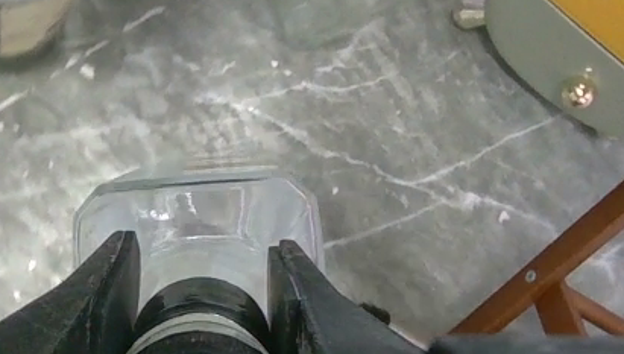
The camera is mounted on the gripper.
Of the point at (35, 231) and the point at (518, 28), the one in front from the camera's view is the point at (35, 231).
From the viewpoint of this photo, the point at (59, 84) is 37.3 cm away.
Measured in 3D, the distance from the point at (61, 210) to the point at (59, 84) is 7.4 cm.
